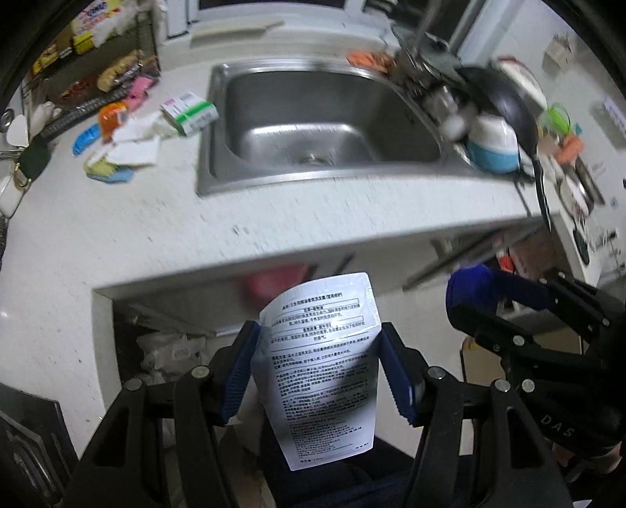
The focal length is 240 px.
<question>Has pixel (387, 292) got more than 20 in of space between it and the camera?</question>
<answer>Yep</answer>
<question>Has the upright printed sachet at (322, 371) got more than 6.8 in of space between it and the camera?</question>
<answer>Nope</answer>
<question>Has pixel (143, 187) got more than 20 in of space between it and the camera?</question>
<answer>Nope</answer>
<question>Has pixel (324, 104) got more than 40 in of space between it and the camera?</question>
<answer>Nope</answer>
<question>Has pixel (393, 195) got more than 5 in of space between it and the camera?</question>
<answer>Yep</answer>
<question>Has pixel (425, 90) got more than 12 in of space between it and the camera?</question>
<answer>Yep</answer>
